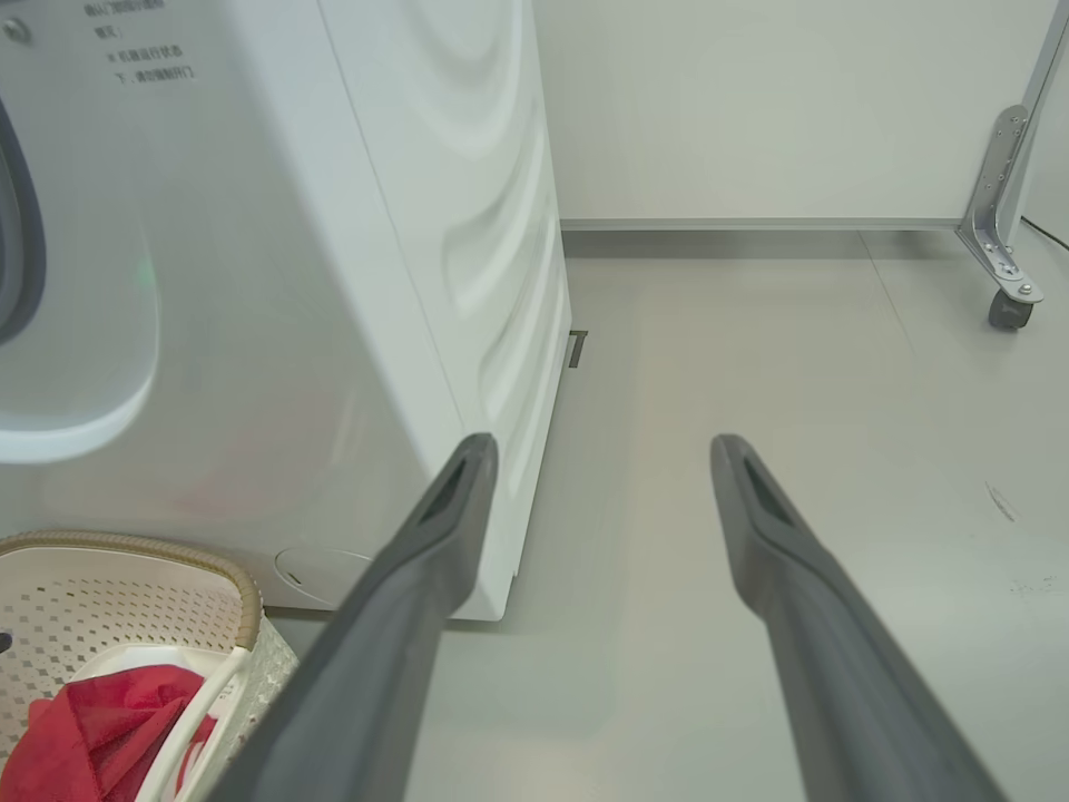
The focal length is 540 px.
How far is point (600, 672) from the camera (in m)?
0.460
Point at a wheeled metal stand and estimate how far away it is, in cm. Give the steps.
Location: (1020, 293)
Endpoints: (992, 134), (1005, 328)
Apparent span = sqrt((1005 - 992)^2 + (328 - 134)^2) = 194 px
Real span ≈ 26.4 cm
Depth = focal length * real span / apparent span = 540 * 26.4 / 194 = 73.5 cm
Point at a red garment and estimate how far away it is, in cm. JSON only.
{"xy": [89, 744], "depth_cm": 34.0}
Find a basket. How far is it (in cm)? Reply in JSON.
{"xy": [109, 603], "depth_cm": 45.7}
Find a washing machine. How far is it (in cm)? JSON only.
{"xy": [218, 282], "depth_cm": 24.1}
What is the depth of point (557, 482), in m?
0.616
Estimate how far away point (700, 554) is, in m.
0.533
